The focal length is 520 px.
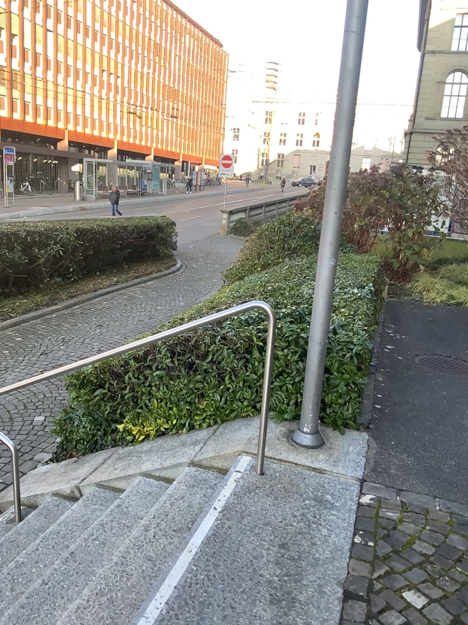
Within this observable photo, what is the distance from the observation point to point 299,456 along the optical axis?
10.2 ft

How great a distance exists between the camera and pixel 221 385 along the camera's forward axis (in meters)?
3.81

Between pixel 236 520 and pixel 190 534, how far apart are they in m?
0.23

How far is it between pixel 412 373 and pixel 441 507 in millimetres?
2269

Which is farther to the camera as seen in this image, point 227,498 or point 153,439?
point 153,439

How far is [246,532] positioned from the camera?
7.81ft

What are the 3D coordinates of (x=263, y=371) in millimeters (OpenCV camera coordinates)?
(156, 337, 2668)

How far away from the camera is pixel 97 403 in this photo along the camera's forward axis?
423 centimetres

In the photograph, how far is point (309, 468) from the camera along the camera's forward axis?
9.74ft

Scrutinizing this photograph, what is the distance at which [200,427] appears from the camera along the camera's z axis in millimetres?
3809

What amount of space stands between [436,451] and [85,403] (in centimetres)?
269

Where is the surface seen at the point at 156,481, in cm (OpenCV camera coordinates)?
(-47, 108, 318)

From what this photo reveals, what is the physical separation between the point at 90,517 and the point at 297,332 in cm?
204

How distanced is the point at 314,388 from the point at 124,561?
146 cm

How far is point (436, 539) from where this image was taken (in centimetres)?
239

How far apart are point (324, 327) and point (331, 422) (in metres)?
0.72

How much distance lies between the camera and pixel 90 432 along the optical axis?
4.23 metres

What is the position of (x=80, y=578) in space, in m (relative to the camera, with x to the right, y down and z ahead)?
(-0.71, 1.26, 2.40)

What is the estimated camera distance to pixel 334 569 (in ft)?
7.17
